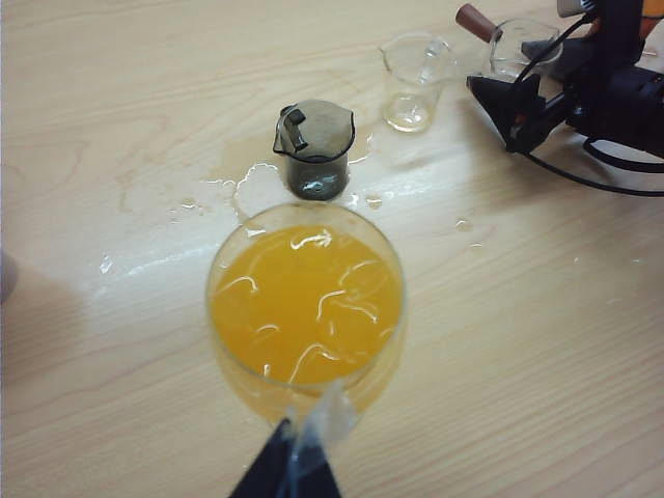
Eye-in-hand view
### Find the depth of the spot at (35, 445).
0.309 metres

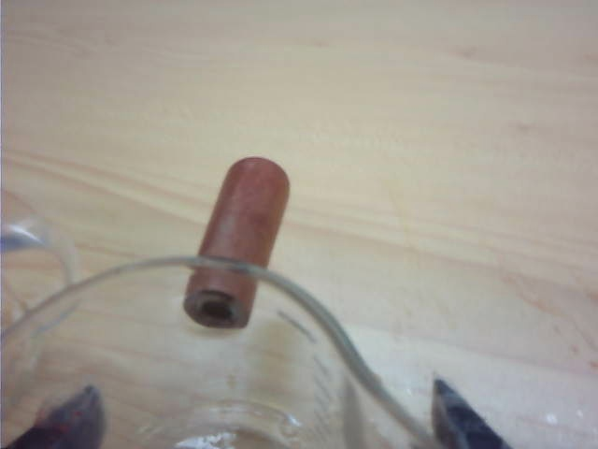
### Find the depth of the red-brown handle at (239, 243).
0.090 metres

